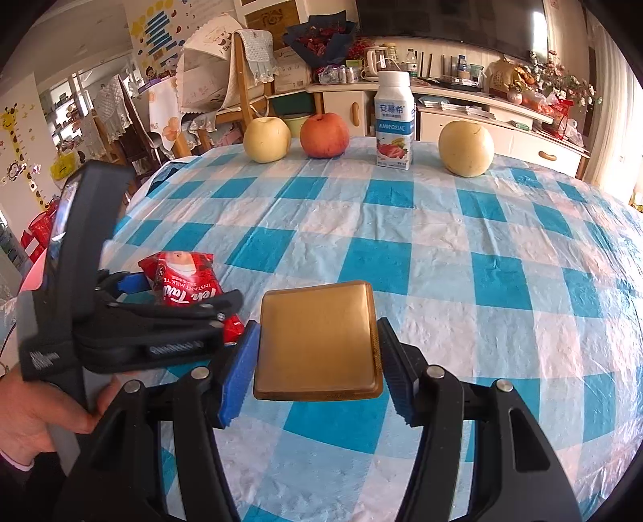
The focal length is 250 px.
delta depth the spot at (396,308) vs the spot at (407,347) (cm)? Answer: 8.5
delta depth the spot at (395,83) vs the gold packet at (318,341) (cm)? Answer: 12.6
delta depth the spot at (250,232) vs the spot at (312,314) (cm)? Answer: 14.1
